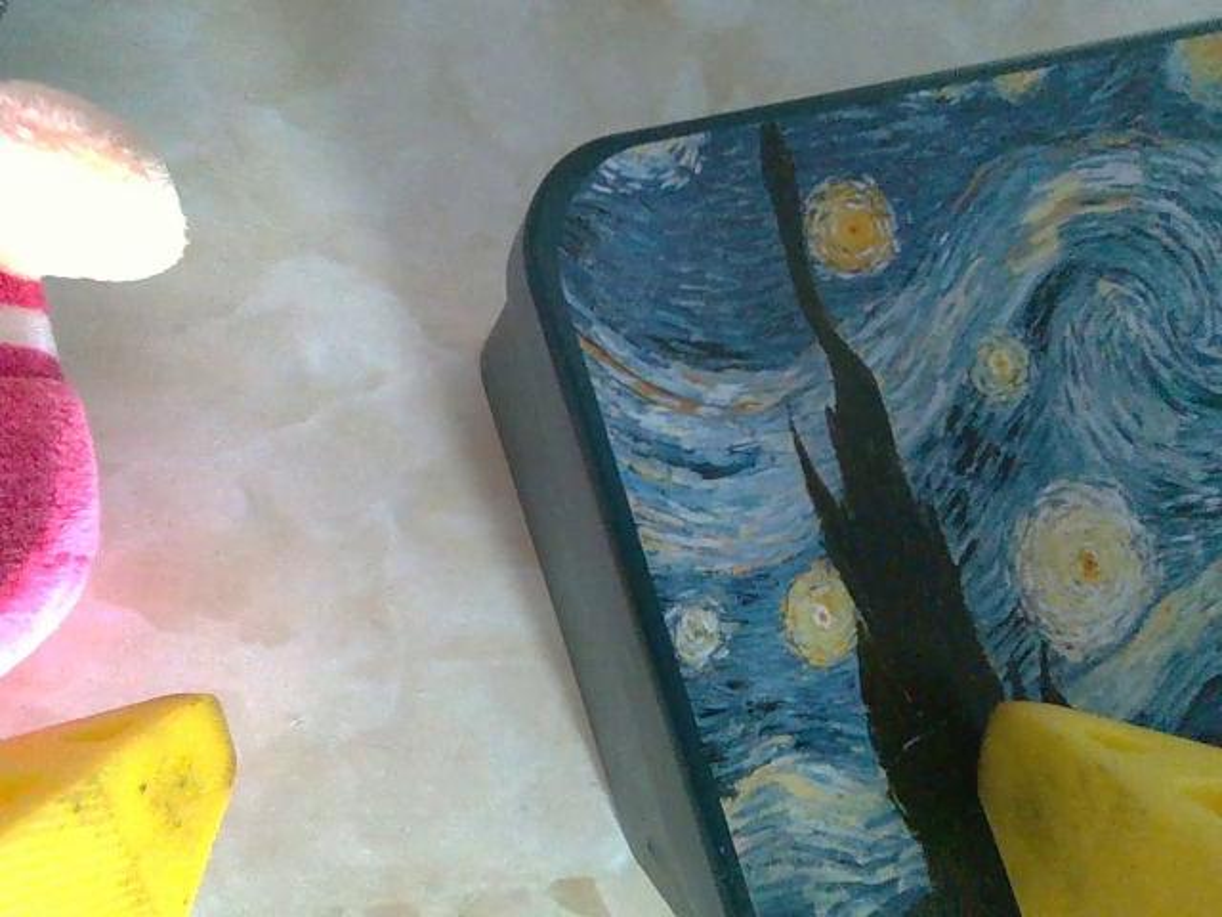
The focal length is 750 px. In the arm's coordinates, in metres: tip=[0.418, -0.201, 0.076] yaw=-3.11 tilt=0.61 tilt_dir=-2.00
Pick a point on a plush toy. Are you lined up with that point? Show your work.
Plush toy: at (90, 209)
Spot straight below the gripper: (512, 657)
Offset right in the image ~ -0.064 m
Offset up in the image ~ 0.066 m
Image right, in the arm's axes = (cos(yaw), sin(yaw)) = (cos(-3.11), sin(-3.11)) = (-1.000, -0.032)
Image up, in the arm's axes = (-sin(yaw), cos(yaw)) = (0.032, -1.000)
Move = offset right * image right + offset up * image up = -0.064 * (-1.000, -0.032) + 0.066 * (0.032, -1.000) = (0.066, -0.064) m
Target = tip + move = (0.418, -0.201) + (0.066, -0.064) = (0.484, -0.265) m
Distance to move = sqrt(0.066**2 + (-0.064)**2) = 0.092 m
Lined up (within 0.02 m)? 0.092 >= 0.02, so no
